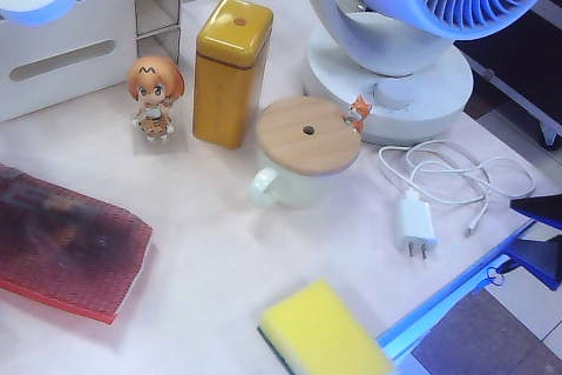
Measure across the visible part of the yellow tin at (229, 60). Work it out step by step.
Real size ≈ 15.3 cm
Opposite edges: (215, 143), (240, 0)
Apparent size = √((240 - 215)² + (143 - 0)²) = 145 px
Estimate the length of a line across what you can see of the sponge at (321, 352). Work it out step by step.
Real size ≈ 7.3 cm
Opposite edges: (292, 373), (361, 324)
Apparent size = √((361 - 292)² + (373 - 324)²) = 85 px
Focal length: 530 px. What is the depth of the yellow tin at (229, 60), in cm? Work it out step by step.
Distance = focal length · real size / apparent size = 530 · 15.3 / 145 = 55.9 cm
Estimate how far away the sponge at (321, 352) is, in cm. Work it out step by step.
Distance = focal length · real size / apparent size = 530 · 7.3 / 85 = 45.5 cm
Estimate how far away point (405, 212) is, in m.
0.55
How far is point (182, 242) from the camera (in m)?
0.53
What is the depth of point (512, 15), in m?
0.53
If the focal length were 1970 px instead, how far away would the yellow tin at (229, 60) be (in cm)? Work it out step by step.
Distance = focal length · real size / apparent size = 1970 · 15.3 / 145 = 207.9 cm
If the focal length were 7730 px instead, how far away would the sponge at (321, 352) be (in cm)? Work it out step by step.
Distance = focal length · real size / apparent size = 7730 · 7.3 / 85 = 663.9 cm
